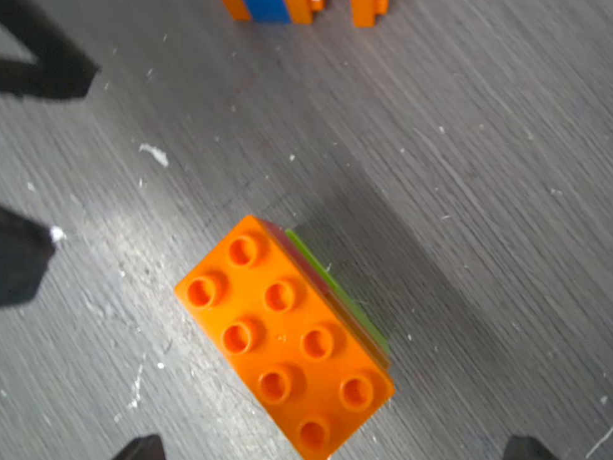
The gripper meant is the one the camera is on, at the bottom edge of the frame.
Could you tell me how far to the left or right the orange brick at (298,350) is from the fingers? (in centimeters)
left by 1.3 centimeters
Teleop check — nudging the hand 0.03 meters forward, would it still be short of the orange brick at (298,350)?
no
